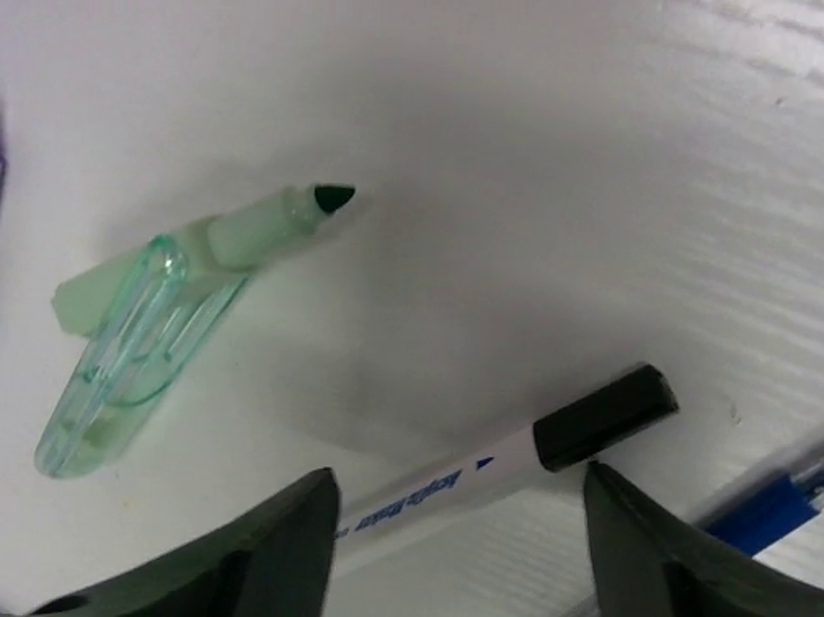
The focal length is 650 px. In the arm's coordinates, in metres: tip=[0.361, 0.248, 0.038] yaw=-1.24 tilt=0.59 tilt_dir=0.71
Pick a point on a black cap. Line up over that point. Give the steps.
Black cap: pixel (607, 418)
Where the gripper would land: (469, 466)
Gap right in the image ≈ 0.033 m
Gap up in the image ≈ 0.017 m
Image right, in the arm's axes = (cos(yaw), sin(yaw)) = (cos(-1.24), sin(-1.24)) = (0.325, -0.946)
Image up, in the arm's axes = (-sin(yaw), cos(yaw)) = (0.946, 0.325)
Move = gap right · image right + gap up · image up = 0.033 · (0.325, -0.946) + 0.017 · (0.946, 0.325) = (0.027, -0.026) m
New position = tip + move = (0.361, 0.248) + (0.027, -0.026) = (0.388, 0.222) m
Distance to move = √(0.027² + (-0.026)²) = 0.037 m
Lined up before the move (within 0.02 m)? 0.037 ≥ 0.02, so no
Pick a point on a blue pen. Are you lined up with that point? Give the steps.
Blue pen: pixel (764, 516)
Where the gripper would land: (469, 466)
Gap right in the image ≈ 0.067 m
Gap up in the image ≈ -0.004 m
Image right, in the arm's axes = (cos(yaw), sin(yaw)) = (cos(-1.24), sin(-1.24)) = (0.325, -0.946)
Image up, in the arm's axes = (-sin(yaw), cos(yaw)) = (0.946, 0.325)
Move = gap right · image right + gap up · image up = 0.067 · (0.325, -0.946) + (-0.004) · (0.946, 0.325) = (0.018, -0.065) m
New position = tip + move = (0.361, 0.248) + (0.018, -0.065) = (0.379, 0.183) m
Distance to move = √(0.018² + (-0.065)²) = 0.067 m
Lined up (within 0.02 m)? 0.067 ≥ 0.02, so no
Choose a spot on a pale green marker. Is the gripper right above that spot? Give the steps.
Pale green marker: pixel (154, 335)
Where the gripper would land: (469, 466)
Gap right in the image ≈ -0.068 m
Gap up in the image ≈ 0.034 m
Image right, in the arm's axes = (cos(yaw), sin(yaw)) = (cos(-1.24), sin(-1.24)) = (0.325, -0.946)
Image up, in the arm's axes = (-sin(yaw), cos(yaw)) = (0.946, 0.325)
Move = gap right · image right + gap up · image up = -0.068 · (0.325, -0.946) + 0.034 · (0.946, 0.325) = (0.010, 0.075) m
New position = tip + move = (0.361, 0.248) + (0.010, 0.075) = (0.371, 0.323) m
Distance to move = √(0.010² + 0.075²) = 0.076 m
Lined up (within 0.02 m)? 0.076 ≥ 0.02, so no
